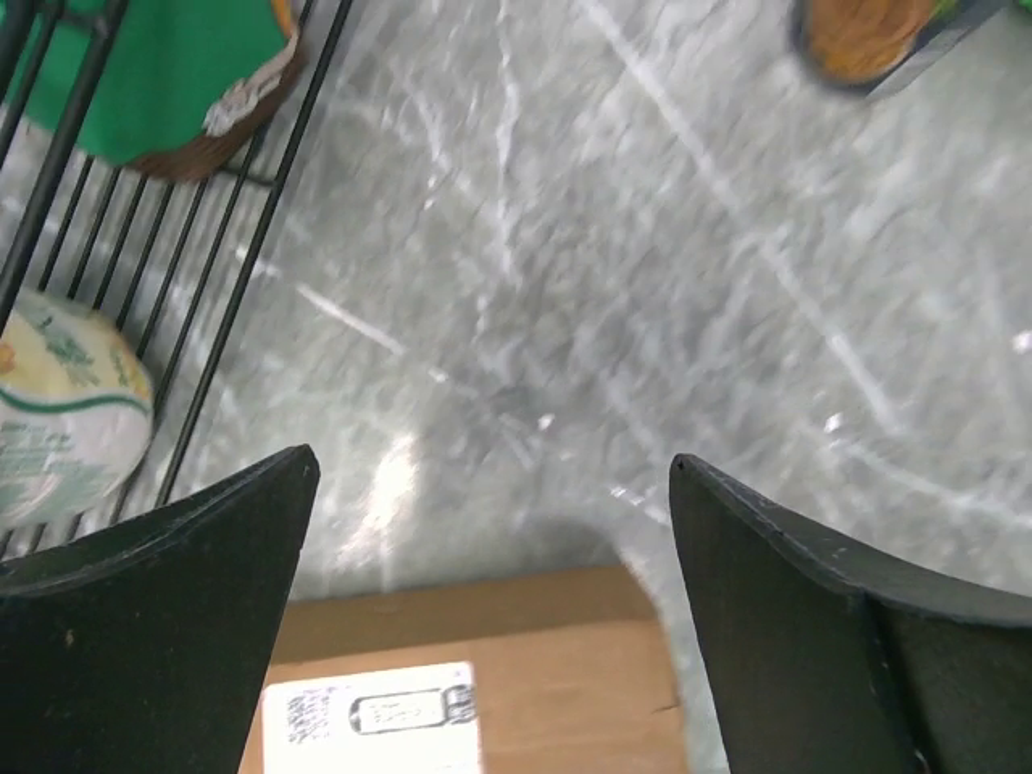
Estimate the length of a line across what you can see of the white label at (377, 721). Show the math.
Actual size ~ 7.6 cm
Edge pixels: (264, 727), (477, 717)
Size in pixels = sqrt((477 - 264)**2 + (727 - 717)**2) = 213 px
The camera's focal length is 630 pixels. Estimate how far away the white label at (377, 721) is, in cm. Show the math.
Depth = focal length * actual size / size in pixels = 630 * 7.6 / 213 = 22.5 cm
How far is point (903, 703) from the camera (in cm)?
6.1
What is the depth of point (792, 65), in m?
0.316
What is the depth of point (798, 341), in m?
0.312
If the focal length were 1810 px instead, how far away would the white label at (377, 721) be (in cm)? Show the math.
Depth = focal length * actual size / size in pixels = 1810 * 7.6 / 213 = 64.6 cm
